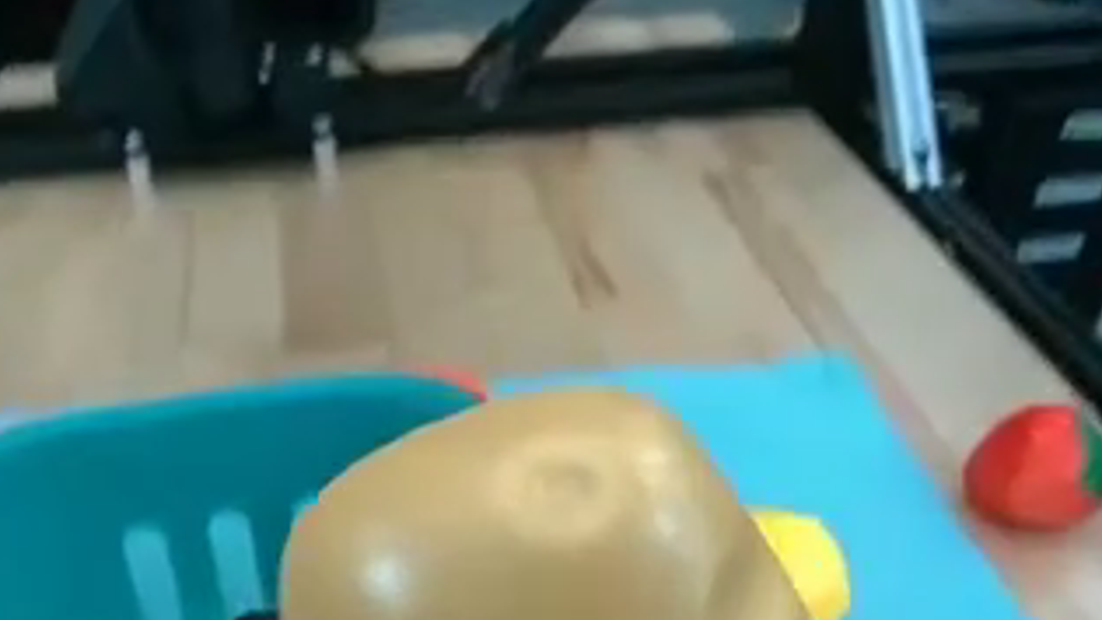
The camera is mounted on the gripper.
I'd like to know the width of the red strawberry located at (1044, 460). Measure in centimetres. 4.5cm
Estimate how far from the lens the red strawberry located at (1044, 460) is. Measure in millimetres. 386mm
